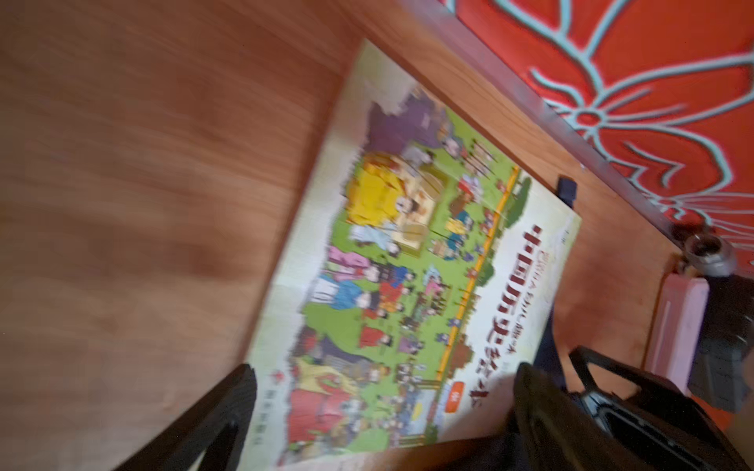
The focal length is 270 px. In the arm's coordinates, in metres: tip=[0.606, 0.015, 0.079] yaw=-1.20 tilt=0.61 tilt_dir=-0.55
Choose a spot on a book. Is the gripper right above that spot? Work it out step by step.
Book: pixel (407, 308)
Going straight down, the gripper lands at: (330, 319)
Gap right in the image ≈ 0.050 m
Gap up in the image ≈ -0.006 m (as if seen from straight overhead; perspective puts the point's pixel above the landing spot)
Image right, in the arm's axes = (cos(yaw), sin(yaw)) = (cos(-1.20), sin(-1.20)) = (0.362, -0.932)
Image up, in the arm's axes = (-sin(yaw), cos(yaw)) = (0.932, 0.362)
Move = gap right × image right + gap up × image up = 0.050 × (0.362, -0.932) + (-0.006) × (0.932, 0.362) = (0.013, -0.049) m
Target = tip + move = (0.606, 0.015) + (0.013, -0.049) = (0.619, -0.034) m
Length of the move = √(0.013² + (-0.049)²) = 0.051 m
Lined up (within 0.02 m)? 0.051 ≥ 0.02, so no
